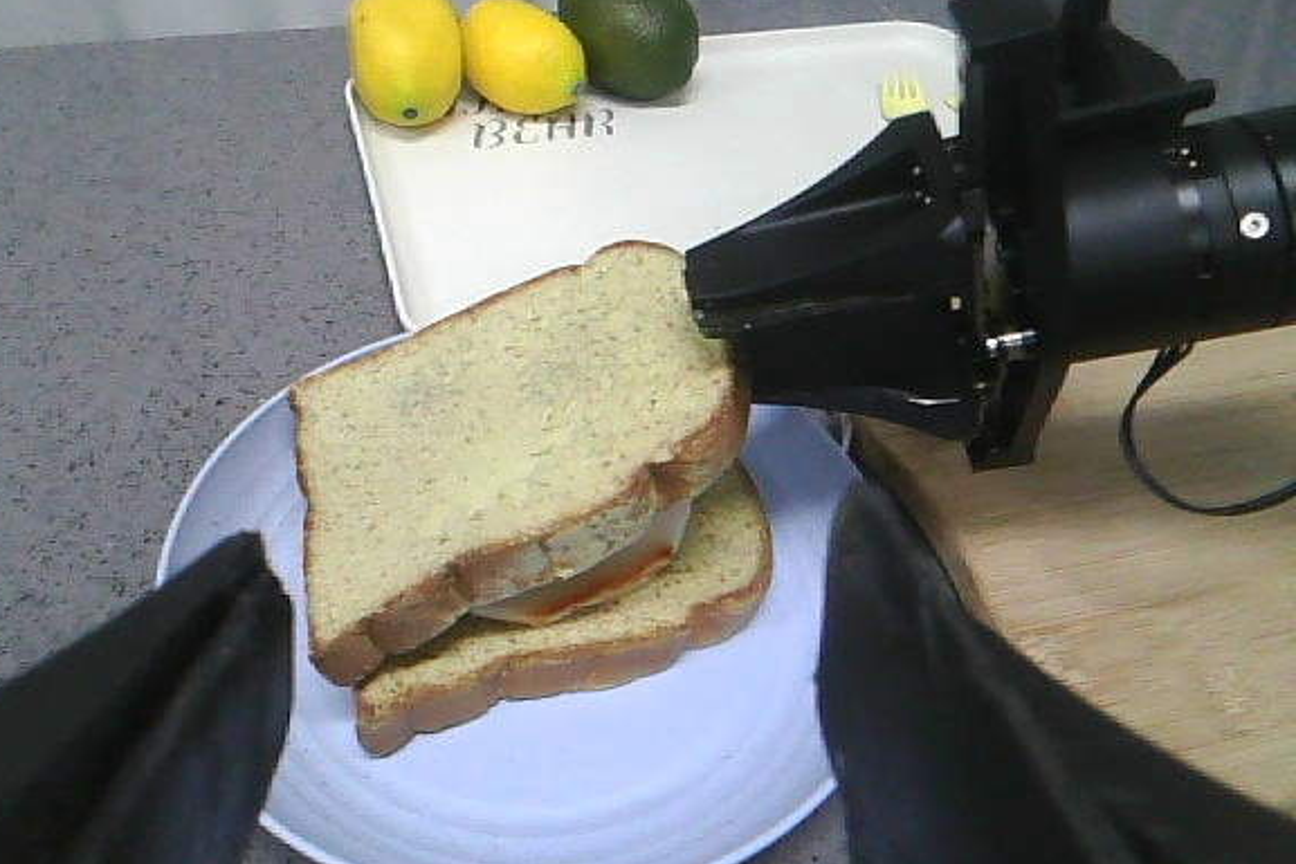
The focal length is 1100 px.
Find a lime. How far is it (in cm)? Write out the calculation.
Position in the image: (634, 23)
Edge pixels: (585, 50), (687, 4)
Apparent size = √((687 − 585)² + (50 − 4)²) = 112 px
Physical size ≈ 6.0 cm
Distance = focal length × physical size / apparent size = 1100 × 6.0 / 112 = 58.9 cm
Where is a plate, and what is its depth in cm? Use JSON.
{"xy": [589, 802], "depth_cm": 30.5}
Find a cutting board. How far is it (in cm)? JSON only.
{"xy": [1153, 607], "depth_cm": 34.5}
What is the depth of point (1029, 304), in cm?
28.4
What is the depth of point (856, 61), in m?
0.671
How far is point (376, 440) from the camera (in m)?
0.335
